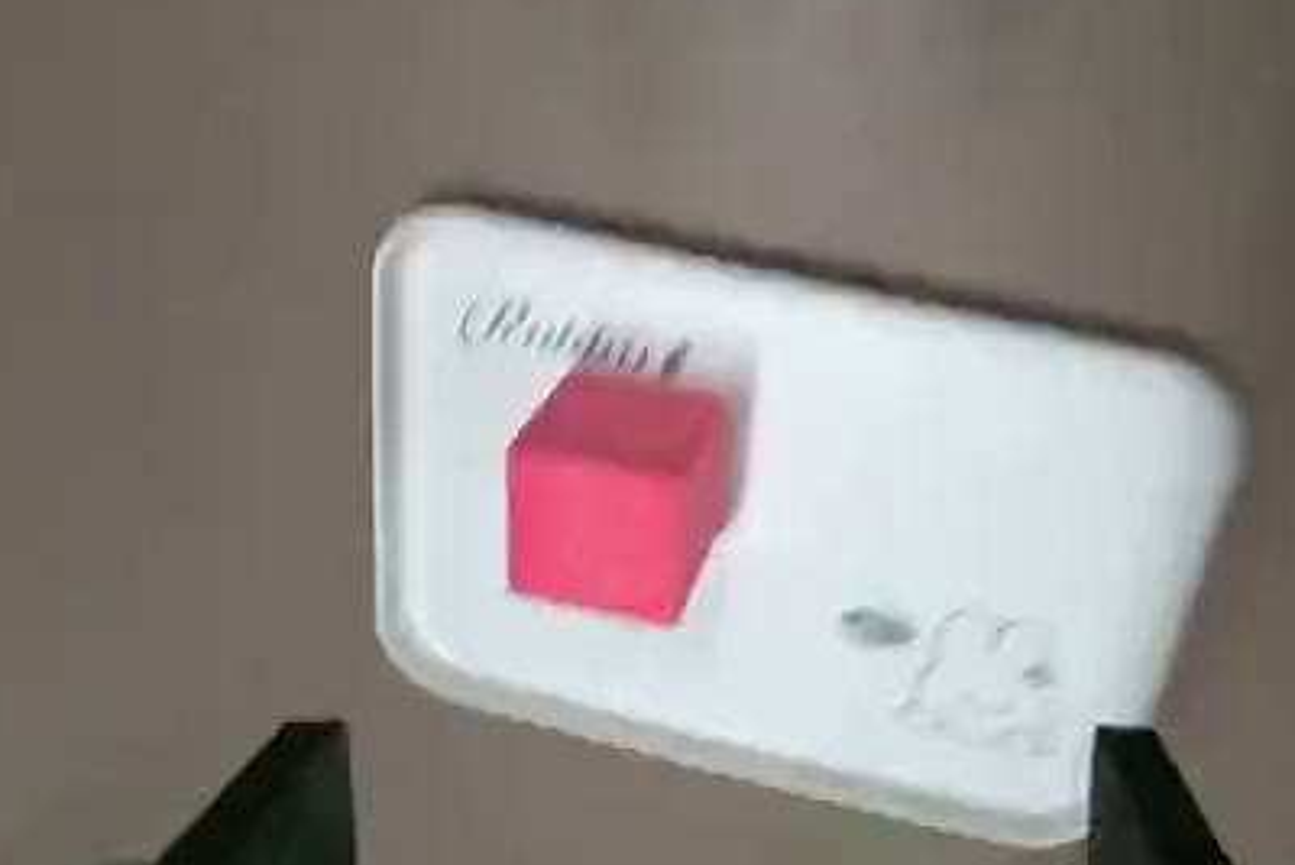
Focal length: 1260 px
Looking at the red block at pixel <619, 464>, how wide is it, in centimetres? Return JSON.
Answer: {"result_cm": 8.0}
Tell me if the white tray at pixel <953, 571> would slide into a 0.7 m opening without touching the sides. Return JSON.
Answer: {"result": true}
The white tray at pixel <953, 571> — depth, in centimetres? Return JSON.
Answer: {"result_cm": 46.6}
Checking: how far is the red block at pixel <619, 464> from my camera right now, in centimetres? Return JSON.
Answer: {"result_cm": 41.2}
